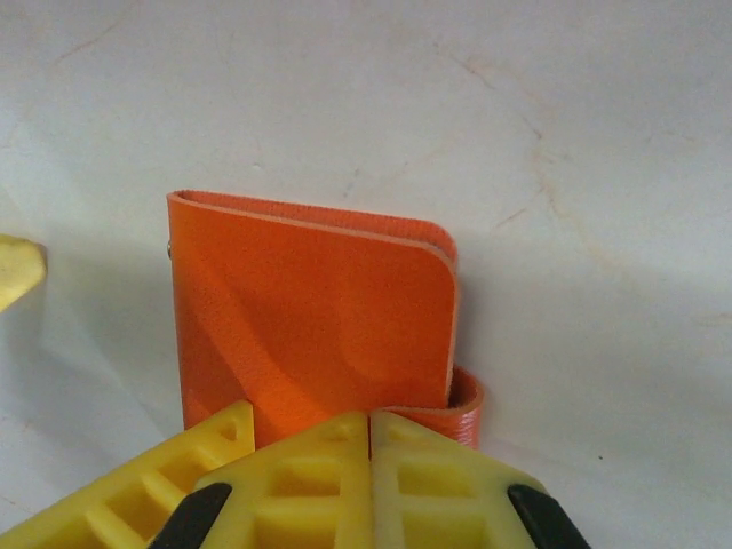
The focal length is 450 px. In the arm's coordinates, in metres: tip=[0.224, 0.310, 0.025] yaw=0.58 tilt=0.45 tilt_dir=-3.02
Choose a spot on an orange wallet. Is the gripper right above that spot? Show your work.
Orange wallet: pixel (316, 313)
Where the gripper would land: (394, 400)
Offset right in the picture ≈ -0.013 m
Offset up in the picture ≈ 0.023 m
Picture right, in the arm's axes = (cos(yaw), sin(yaw)) = (cos(0.58), sin(0.58)) = (0.836, 0.548)
Picture up, in the arm's axes = (-sin(yaw), cos(yaw)) = (-0.548, 0.836)
Move = offset right × picture right + offset up × picture up = -0.013 × (0.836, 0.548) + 0.023 × (-0.548, 0.836) = (-0.023, 0.012) m
Goal = tip + move = (0.224, 0.310) + (-0.023, 0.012) = (0.201, 0.322) m
Distance to move = √((-0.023)² + 0.012²) = 0.026 m
Lined up (within 0.02 m)? 0.026 ≥ 0.02, so no
